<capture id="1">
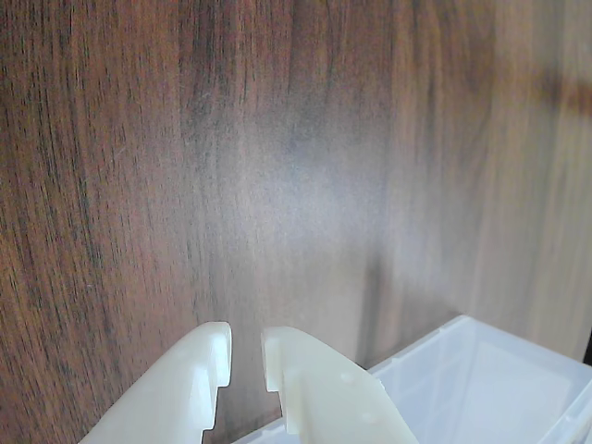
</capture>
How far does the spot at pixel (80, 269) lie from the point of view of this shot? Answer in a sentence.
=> The spot at pixel (80, 269) has a depth from the camera of 6.6 inches.
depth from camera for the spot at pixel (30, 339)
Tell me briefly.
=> The spot at pixel (30, 339) sits 6.4 inches from the camera.
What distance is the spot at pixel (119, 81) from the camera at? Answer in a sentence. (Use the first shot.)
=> Seen from the camera, the spot at pixel (119, 81) lies at a depth of 6.3 inches.
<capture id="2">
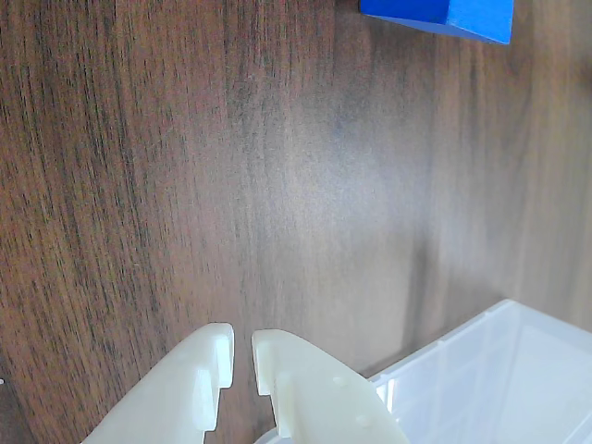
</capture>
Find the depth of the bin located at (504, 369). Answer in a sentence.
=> Measured from the camera, the bin located at (504, 369) is 11.9 inches away.
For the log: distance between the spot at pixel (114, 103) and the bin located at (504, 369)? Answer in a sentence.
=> The 3D distance between the spot at pixel (114, 103) and the bin located at (504, 369) comes to 10.6 inches.
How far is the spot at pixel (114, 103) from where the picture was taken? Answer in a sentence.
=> From the lens, the spot at pixel (114, 103) is about 6.0 inches away.
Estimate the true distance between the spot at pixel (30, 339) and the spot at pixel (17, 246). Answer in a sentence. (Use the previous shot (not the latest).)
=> A straight line from the spot at pixel (30, 339) to the spot at pixel (17, 246) would be 1.3 inches long.
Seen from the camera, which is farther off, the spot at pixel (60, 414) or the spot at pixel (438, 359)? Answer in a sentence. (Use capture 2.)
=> Given the spot at pixel (60, 414) and the spot at pixel (438, 359), the farther one from the lens is the spot at pixel (438, 359).
